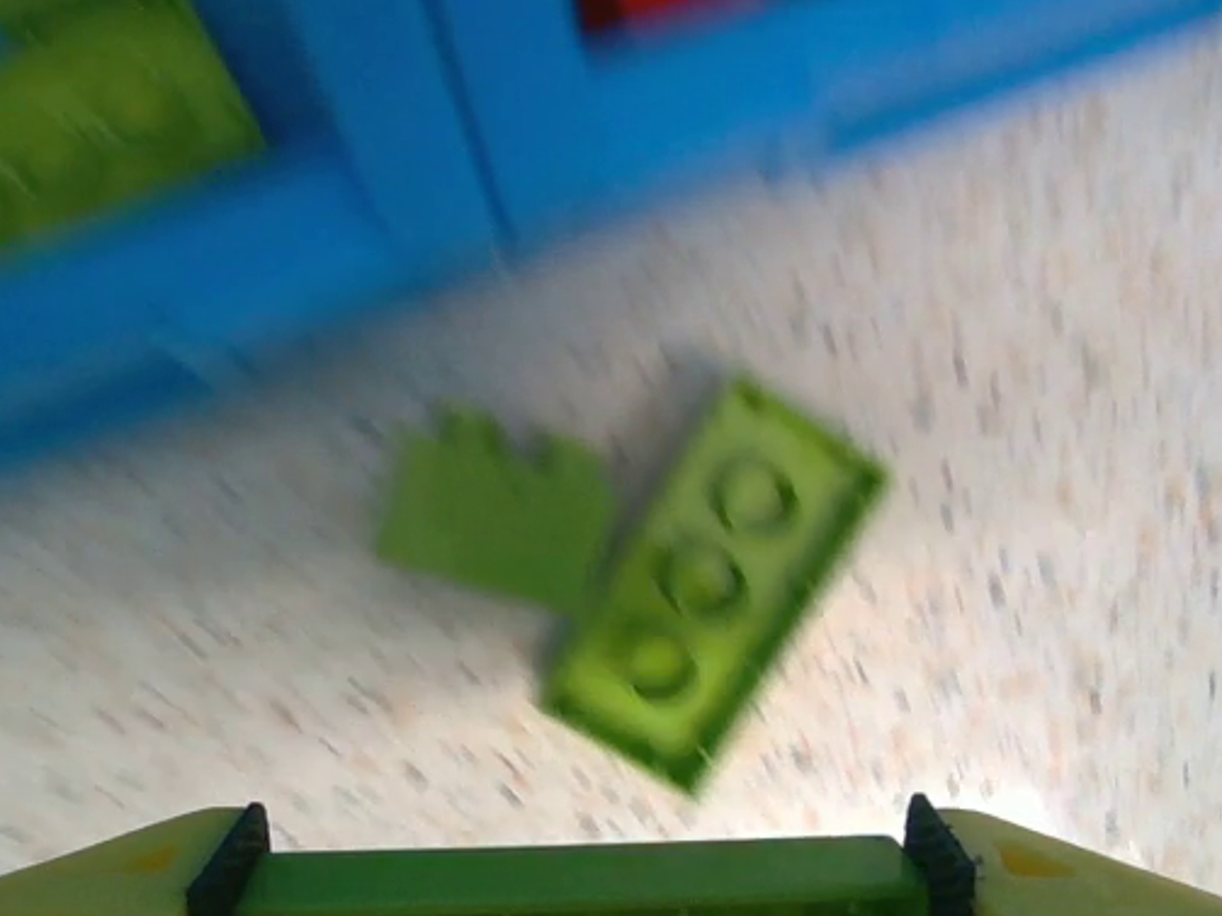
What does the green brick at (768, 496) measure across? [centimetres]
Approximately 3.0 centimetres.
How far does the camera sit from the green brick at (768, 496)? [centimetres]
Approximately 15.8 centimetres.
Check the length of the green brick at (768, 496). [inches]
Approximately 2.5 inches.
